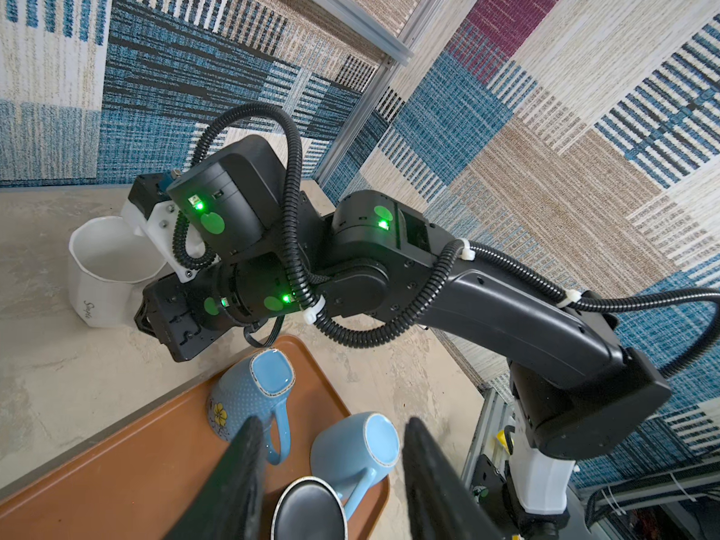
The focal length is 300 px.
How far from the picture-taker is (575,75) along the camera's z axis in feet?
1.887

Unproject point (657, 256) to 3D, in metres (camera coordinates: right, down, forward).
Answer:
(0.541, -0.024, 0.582)

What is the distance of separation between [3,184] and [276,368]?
1.454ft

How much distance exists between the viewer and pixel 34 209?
0.372m

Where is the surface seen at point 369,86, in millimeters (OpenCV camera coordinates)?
(21, -442, 768)

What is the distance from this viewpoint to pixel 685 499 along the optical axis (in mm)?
637

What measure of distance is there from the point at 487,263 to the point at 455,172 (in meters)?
0.547

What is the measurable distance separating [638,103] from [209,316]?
74.3cm

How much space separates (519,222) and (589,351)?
0.499m

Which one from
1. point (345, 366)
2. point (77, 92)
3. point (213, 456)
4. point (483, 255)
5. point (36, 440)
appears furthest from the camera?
point (345, 366)

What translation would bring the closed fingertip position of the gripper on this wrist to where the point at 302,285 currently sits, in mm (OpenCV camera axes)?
(-31, -39, 96)

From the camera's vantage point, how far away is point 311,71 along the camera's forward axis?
2.003 ft

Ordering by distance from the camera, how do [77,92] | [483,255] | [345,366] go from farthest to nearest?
1. [345,366]
2. [77,92]
3. [483,255]

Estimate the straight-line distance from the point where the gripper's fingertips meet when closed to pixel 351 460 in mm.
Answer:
312

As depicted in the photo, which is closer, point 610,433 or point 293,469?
point 610,433

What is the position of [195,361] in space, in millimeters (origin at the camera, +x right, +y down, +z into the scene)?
(-219, 113, 394)

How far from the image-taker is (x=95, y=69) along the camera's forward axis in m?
0.365

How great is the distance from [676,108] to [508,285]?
0.569m

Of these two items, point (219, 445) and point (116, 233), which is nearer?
point (116, 233)

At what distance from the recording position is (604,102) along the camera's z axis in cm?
56.5

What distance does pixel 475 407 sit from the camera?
2.331 ft

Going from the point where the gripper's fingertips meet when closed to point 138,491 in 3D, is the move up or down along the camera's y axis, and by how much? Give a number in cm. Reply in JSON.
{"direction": "down", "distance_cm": 15.5}

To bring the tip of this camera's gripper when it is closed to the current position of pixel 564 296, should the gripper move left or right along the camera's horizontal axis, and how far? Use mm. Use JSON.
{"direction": "right", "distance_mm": 168}

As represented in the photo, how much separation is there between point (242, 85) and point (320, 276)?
0.497 meters

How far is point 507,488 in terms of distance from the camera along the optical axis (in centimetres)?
46.2

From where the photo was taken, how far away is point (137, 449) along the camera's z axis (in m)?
0.306
